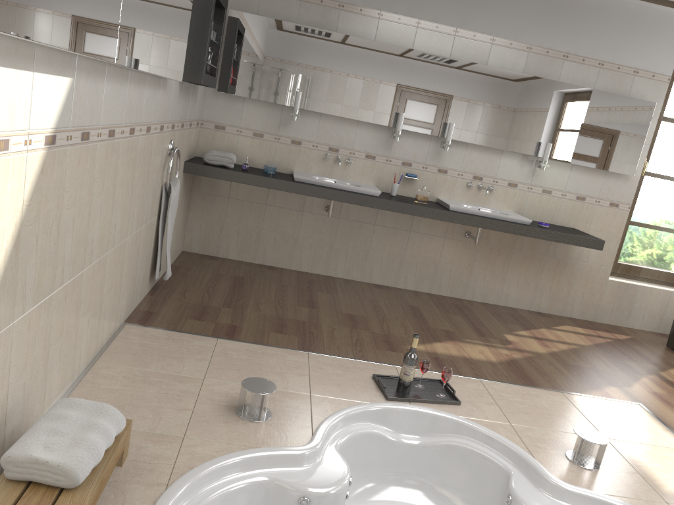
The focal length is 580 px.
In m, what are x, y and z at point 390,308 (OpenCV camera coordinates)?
(0.40, 0.42, 4.36)

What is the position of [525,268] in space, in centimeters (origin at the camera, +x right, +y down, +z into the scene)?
(162, 14, 502)

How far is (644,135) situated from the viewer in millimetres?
4733

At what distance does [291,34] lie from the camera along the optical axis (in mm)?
4369

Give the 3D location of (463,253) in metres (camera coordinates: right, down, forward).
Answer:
(1.07, 0.01, 4.95)

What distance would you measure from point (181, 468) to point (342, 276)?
300 centimetres

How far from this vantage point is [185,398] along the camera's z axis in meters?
2.49

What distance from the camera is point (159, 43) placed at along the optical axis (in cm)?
252

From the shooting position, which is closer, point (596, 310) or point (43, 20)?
point (43, 20)

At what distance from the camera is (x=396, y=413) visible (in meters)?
2.77

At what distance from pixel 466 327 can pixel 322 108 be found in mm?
1983

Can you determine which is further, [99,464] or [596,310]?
[596,310]

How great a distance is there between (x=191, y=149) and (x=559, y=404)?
3.02m

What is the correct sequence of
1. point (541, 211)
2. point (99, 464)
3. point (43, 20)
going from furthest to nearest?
point (541, 211) > point (99, 464) > point (43, 20)

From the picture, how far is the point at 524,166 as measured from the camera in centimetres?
481

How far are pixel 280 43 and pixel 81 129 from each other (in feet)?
8.76

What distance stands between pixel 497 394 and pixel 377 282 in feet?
6.29

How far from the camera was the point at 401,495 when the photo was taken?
9.03ft

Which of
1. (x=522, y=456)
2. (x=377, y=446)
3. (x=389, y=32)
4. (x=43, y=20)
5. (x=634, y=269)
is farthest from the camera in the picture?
(x=634, y=269)

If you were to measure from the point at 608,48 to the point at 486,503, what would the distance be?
3711 mm

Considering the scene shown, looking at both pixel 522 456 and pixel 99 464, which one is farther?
pixel 522 456

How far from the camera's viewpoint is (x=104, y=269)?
2598 mm

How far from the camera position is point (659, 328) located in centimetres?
524
